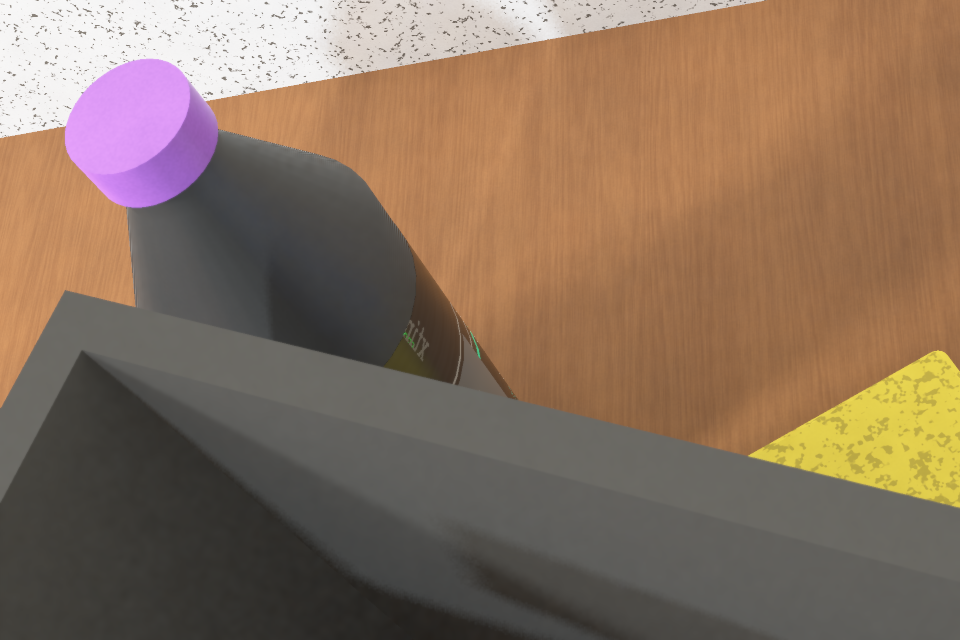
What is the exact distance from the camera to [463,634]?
15.87 inches

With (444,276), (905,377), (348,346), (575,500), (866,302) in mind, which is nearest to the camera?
(575,500)

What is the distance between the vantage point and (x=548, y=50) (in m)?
0.590

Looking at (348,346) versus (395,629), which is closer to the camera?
(348,346)

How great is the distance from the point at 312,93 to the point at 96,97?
276 mm

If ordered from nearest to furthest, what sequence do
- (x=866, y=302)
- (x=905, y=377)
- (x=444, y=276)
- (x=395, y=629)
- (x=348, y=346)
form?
(x=348, y=346) → (x=395, y=629) → (x=905, y=377) → (x=866, y=302) → (x=444, y=276)

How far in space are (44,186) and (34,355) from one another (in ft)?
1.181

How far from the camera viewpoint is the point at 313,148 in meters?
0.605

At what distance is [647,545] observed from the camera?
0.877ft

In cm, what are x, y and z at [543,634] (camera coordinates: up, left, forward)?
(-7.2, -1.5, 36.5)

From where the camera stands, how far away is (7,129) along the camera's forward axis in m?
0.660

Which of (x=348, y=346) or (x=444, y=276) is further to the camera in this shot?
(x=444, y=276)

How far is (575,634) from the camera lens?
1.154 feet

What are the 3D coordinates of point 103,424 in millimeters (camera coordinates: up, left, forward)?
(-20, 72, 307)

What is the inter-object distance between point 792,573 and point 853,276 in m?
0.269

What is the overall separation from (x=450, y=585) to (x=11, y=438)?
109 mm

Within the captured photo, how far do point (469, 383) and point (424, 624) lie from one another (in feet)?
0.215

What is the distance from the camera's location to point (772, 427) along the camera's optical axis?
488 millimetres

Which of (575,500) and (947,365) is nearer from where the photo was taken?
(575,500)

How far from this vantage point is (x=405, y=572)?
0.363 metres

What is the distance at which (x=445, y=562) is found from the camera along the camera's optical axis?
1.108 ft

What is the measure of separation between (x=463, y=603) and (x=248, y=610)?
49 millimetres

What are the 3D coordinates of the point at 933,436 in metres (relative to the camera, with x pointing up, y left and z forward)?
(-0.032, -0.126, 0.444)
